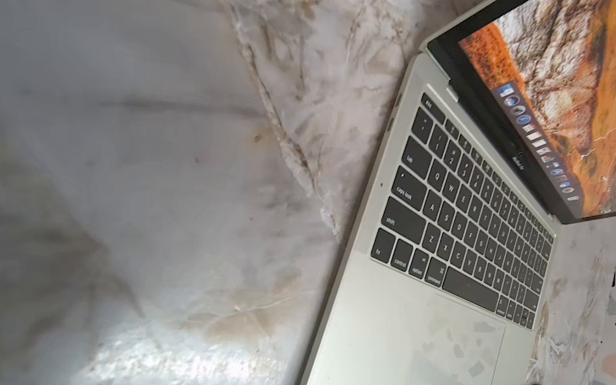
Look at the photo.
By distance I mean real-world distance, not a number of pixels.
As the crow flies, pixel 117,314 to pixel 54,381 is 2.4 centimetres.
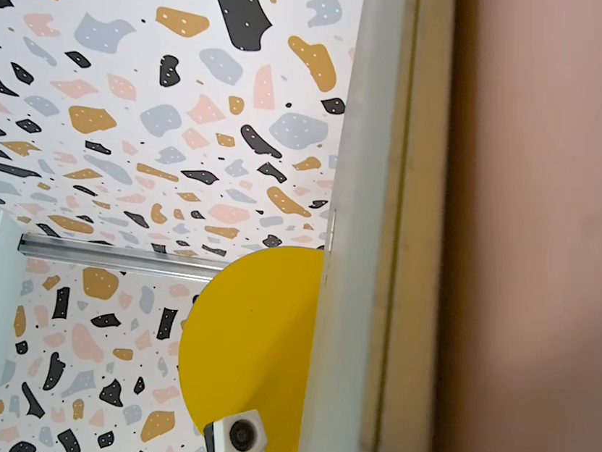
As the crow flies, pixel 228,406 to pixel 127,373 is 48.6 centimetres.
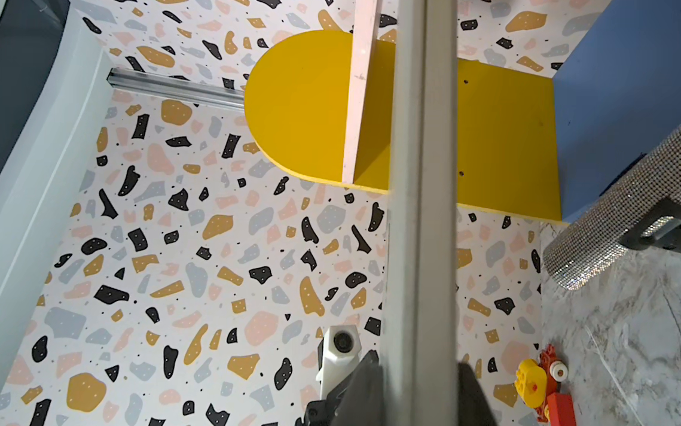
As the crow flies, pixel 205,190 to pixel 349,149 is 59.3 centimetres.
